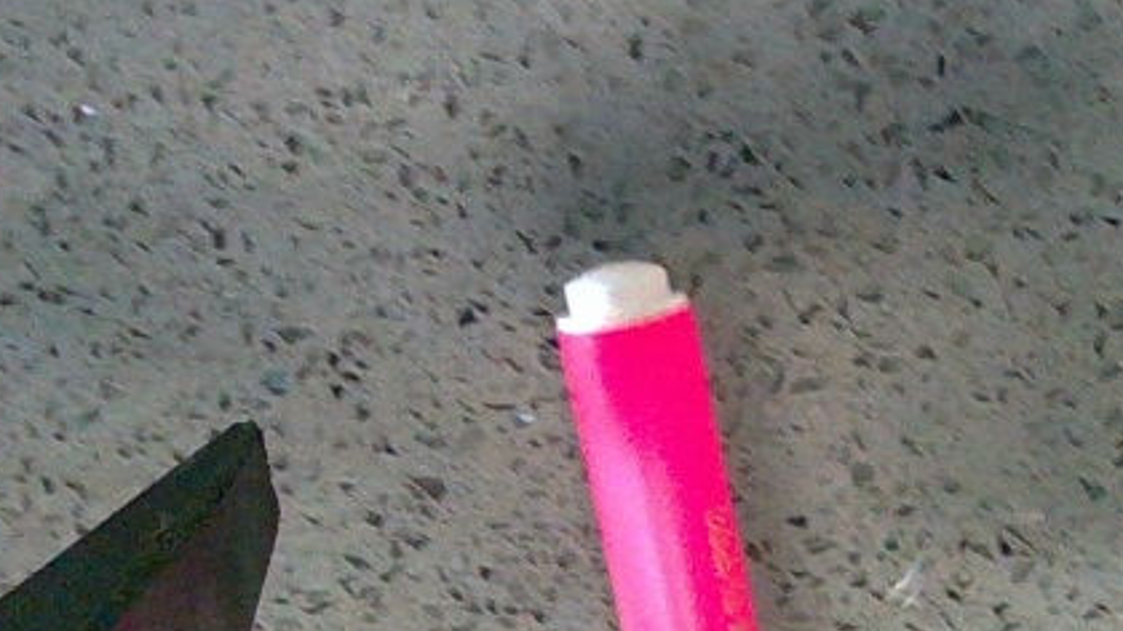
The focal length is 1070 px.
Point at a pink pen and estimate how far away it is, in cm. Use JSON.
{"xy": [629, 330], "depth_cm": 11.4}
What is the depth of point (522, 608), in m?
0.13
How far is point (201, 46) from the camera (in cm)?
13.4
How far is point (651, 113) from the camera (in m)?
0.12
